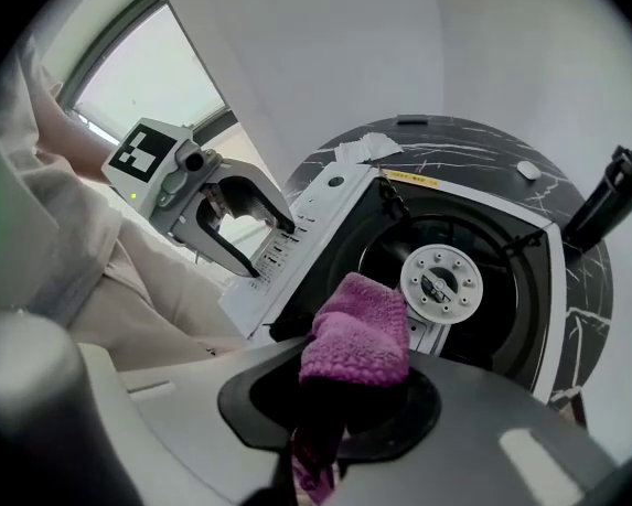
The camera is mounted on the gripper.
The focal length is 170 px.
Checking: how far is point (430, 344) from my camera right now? Somewhere near 9.1 cm.
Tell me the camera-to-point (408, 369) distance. The camera is 5.8 cm from point (408, 369).
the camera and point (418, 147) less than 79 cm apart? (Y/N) Y
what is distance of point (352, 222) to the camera I'd say 16.7 cm.
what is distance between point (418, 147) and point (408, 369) About 46.7 cm, straight-line.
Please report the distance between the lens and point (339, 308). About 9.2 cm from the camera.
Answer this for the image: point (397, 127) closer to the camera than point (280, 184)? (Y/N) Y
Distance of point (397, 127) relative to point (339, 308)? 58.4 cm or so.
